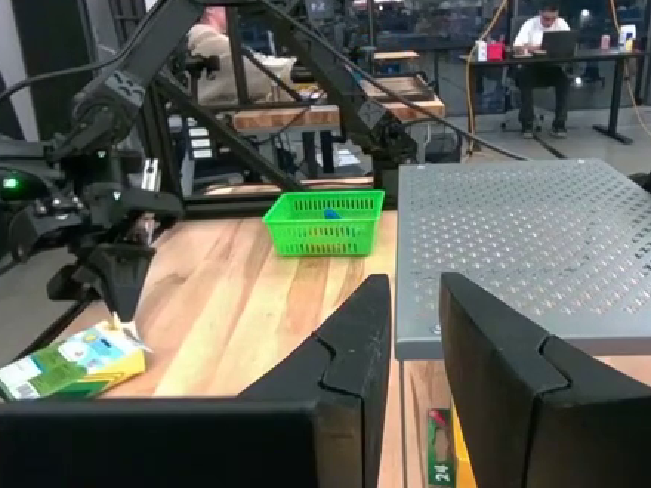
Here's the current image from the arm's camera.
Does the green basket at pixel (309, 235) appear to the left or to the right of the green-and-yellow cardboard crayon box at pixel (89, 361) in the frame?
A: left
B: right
B
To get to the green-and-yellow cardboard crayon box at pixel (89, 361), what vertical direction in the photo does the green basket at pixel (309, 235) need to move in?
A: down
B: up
A
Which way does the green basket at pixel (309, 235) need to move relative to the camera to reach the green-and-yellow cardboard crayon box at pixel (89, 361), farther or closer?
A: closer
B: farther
A
